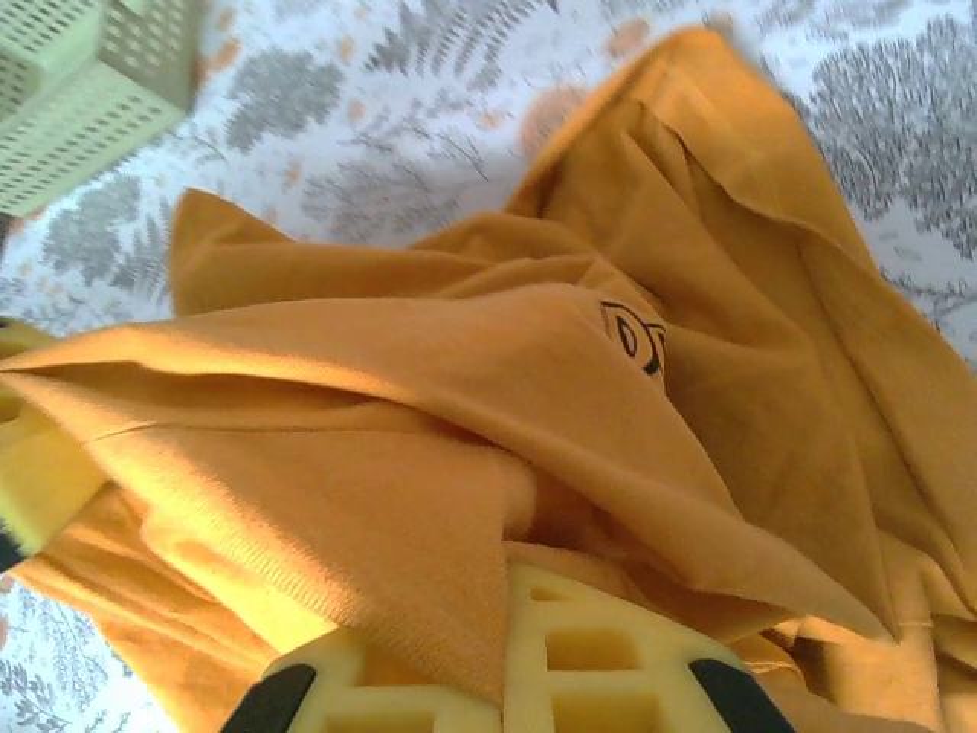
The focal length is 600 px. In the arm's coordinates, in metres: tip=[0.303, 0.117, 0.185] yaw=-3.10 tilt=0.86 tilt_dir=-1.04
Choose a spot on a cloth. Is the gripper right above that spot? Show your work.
Cloth: pixel (341, 435)
Going straight down, the gripper lands at: (500, 593)
Gap right in the image ≈ -0.022 m
Gap up in the image ≈ 0.025 m
Image right, in the arm's axes = (cos(yaw), sin(yaw)) = (cos(-3.10), sin(-3.10)) = (-0.999, -0.042)
Image up, in the arm's axes = (-sin(yaw), cos(yaw)) = (0.042, -0.999)
Move = gap right * image right + gap up * image up = -0.022 * (-0.999, -0.042) + 0.025 * (0.042, -0.999) = (0.023, -0.024) m
Goal = tip + move = (0.303, 0.117) + (0.023, -0.024) = (0.326, 0.093) m
Length of the move = sqrt(0.023^2 + (-0.024)^2) = 0.033 m
Lined up (within 0.02 m)? 0.033 >= 0.02, so no
